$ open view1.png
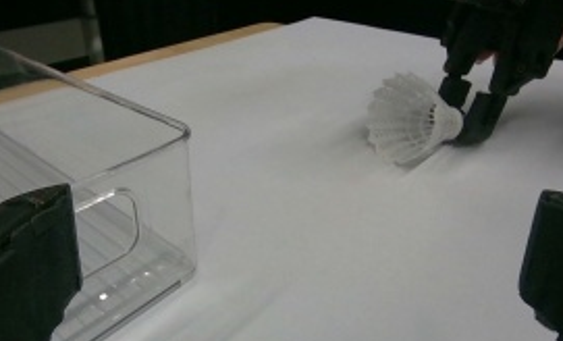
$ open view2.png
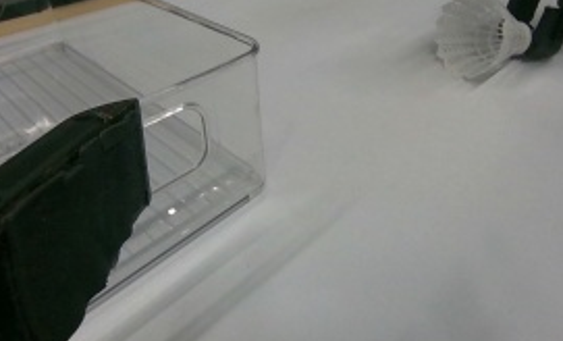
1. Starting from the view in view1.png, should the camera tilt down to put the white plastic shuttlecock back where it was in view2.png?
yes
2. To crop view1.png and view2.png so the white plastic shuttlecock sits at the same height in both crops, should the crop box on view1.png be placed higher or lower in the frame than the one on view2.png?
lower
